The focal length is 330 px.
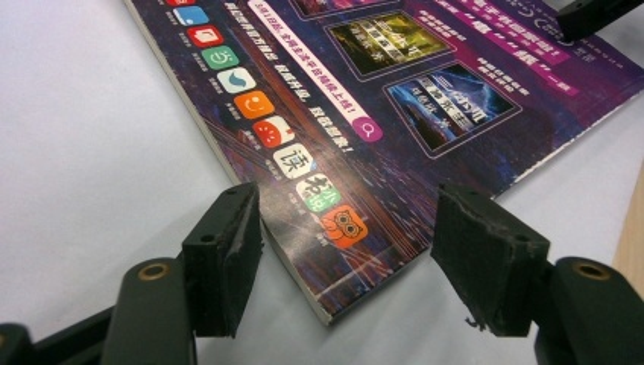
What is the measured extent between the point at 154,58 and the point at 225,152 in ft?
0.218

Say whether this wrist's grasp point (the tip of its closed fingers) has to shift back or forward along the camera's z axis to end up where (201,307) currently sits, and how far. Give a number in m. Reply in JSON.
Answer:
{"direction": "back", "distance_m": 0.046}

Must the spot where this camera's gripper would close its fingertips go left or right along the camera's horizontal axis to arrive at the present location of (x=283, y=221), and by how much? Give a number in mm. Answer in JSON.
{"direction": "left", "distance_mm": 22}

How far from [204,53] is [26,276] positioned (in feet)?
0.341

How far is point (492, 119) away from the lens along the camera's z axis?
0.534ft

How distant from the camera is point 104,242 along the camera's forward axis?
101 millimetres

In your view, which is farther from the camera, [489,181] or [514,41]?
[514,41]

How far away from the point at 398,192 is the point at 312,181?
31mm

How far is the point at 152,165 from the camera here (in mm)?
119

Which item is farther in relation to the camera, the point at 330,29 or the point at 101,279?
the point at 330,29

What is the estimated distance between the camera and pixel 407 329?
104 mm

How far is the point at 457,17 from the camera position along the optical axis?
210 millimetres

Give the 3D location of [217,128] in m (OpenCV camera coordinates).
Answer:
(-0.040, -0.021, 0.127)

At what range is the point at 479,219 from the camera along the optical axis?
3.01 inches

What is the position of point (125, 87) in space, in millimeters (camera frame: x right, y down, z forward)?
(-82, -40, 136)

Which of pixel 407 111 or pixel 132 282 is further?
pixel 407 111

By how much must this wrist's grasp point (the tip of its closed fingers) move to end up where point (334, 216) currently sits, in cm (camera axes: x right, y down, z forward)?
(-0.5, 0.4, 0.2)

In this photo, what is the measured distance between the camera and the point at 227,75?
0.142 meters

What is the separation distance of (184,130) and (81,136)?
3.6 cm

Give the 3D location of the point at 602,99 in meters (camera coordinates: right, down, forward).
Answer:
(0.166, -0.049, 0.193)

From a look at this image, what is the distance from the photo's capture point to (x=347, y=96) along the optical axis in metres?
0.149

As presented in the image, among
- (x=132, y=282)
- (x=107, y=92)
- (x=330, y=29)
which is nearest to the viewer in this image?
(x=132, y=282)

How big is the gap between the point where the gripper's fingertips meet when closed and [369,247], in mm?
16

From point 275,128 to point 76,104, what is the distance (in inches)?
3.05

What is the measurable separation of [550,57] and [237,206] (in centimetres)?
22.7

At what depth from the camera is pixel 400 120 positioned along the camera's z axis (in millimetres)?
148

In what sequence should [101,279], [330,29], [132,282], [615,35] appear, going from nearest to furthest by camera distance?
[132,282] → [101,279] → [330,29] → [615,35]
